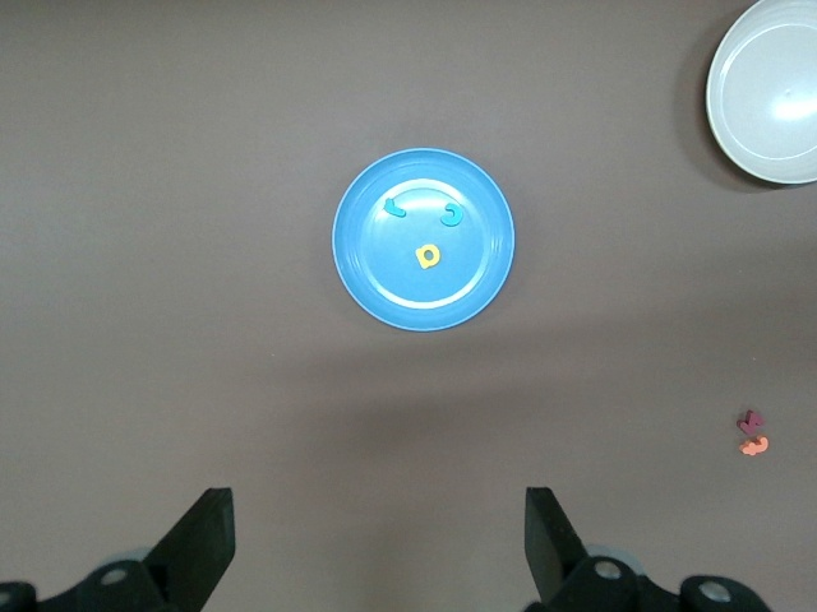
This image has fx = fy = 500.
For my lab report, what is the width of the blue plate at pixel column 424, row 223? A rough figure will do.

Approximately 20 cm

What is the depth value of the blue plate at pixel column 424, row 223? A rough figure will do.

Approximately 55 cm

